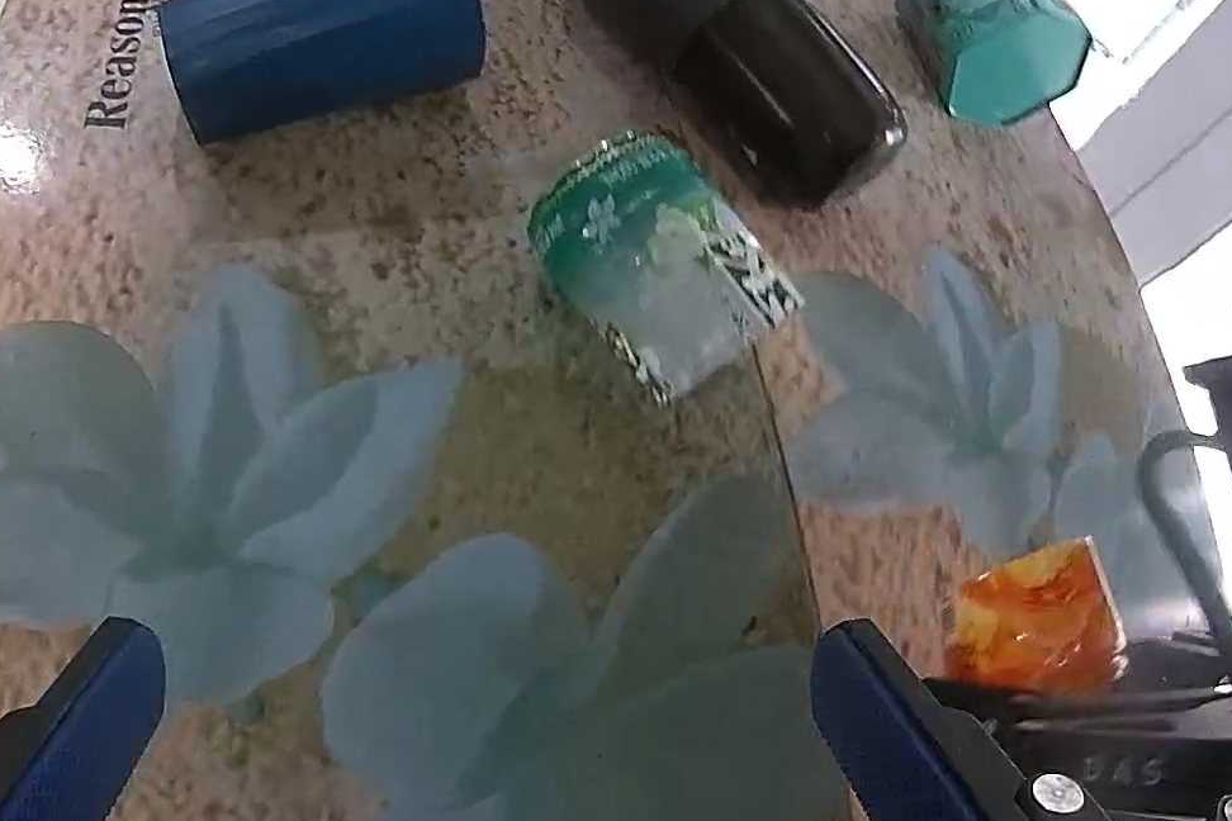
Input: A person stands opposite the camera, facing it. Is 'reach left from the blue cup at pixel <327, 23>' the right advice for getting the teal cup at pixel <993, 19>?
[A] yes [B] no
Output: A
Input: Suppose someone mistakenly exchanged the positions of the teal cup at pixel <993, 19> and the blue cup at pixel <327, 23>. Would the blue cup at pixel <327, 23> end up on the right or left of the teal cup at pixel <993, 19> from this camera's view?
[A] left [B] right
Output: B
